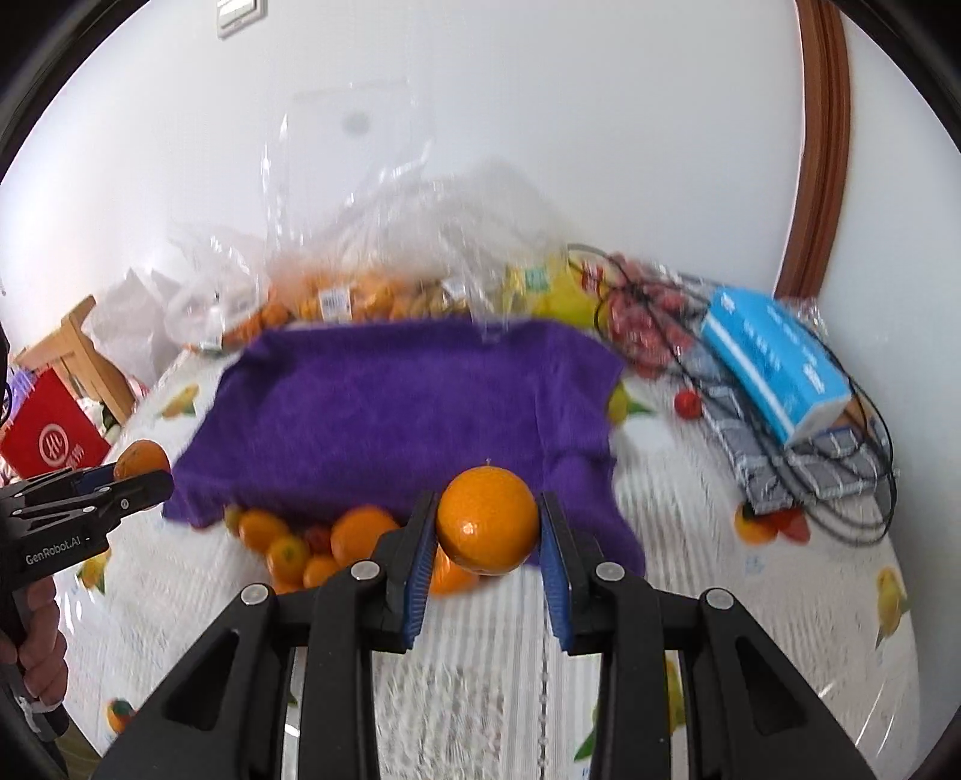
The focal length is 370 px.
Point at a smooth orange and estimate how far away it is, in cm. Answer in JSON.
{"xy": [488, 526], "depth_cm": 10.0}
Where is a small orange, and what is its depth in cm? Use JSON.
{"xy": [355, 534], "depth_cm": 18.4}
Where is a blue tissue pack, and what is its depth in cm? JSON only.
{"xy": [782, 366], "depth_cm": 23.5}
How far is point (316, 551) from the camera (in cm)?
20.5
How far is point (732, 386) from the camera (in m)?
0.294
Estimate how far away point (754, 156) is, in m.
0.317
